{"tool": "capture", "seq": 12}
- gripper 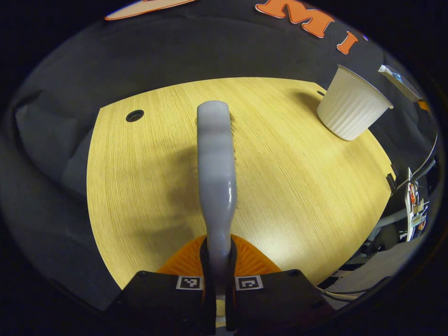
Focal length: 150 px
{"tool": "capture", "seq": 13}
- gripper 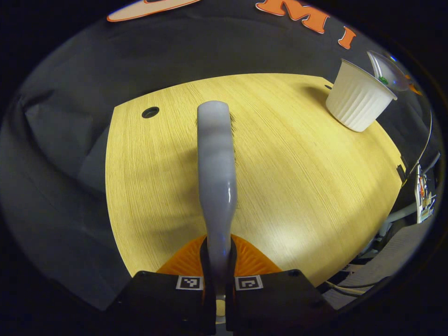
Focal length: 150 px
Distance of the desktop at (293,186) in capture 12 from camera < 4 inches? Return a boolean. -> false
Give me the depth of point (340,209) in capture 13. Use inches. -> 7.1
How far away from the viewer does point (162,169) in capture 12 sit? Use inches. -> 7.9
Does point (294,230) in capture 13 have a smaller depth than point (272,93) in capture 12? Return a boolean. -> true
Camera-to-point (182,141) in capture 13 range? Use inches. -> 9.3
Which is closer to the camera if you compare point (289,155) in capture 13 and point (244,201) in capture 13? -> point (244,201) in capture 13
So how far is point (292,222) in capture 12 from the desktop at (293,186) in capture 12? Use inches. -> 2.4
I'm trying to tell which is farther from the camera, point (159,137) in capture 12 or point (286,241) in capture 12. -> point (159,137) in capture 12
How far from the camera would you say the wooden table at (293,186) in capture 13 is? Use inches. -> 7.9
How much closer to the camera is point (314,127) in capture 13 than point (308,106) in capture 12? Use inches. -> 2.7
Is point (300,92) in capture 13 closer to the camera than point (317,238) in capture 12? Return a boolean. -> false
